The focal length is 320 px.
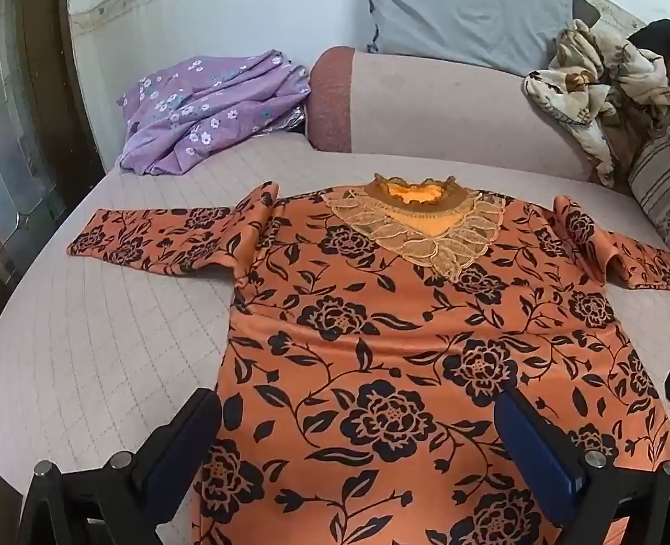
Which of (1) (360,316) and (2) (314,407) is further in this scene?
(1) (360,316)

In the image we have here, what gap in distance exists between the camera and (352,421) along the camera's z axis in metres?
0.235

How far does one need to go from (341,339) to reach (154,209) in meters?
0.401

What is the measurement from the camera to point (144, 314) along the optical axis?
32.2cm

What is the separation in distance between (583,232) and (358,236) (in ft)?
1.074

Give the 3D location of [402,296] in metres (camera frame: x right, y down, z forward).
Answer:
(0.070, 0.024, 0.330)

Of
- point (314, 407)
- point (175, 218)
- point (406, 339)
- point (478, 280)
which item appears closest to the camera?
point (314, 407)

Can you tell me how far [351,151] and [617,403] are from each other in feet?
2.078

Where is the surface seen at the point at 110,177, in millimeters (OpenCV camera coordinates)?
(-528, -230, 599)

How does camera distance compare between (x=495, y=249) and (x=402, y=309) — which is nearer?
(x=402, y=309)

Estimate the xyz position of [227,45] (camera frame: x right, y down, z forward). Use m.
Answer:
(-0.323, -0.665, 0.731)

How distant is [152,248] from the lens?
399 mm

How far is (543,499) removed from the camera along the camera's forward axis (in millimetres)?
58

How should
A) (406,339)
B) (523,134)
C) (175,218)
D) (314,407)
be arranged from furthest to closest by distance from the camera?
(523,134) > (175,218) > (406,339) > (314,407)

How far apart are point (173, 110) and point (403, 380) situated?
0.698 m

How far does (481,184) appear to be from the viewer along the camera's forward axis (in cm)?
54.5

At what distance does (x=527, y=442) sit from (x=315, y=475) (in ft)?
0.586

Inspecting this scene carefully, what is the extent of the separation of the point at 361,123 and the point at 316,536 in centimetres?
66.8

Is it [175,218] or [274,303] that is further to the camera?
[175,218]

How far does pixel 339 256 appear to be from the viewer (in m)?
0.379

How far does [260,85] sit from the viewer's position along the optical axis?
1.993ft

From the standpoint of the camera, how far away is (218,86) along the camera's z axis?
630mm

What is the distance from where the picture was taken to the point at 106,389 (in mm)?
253
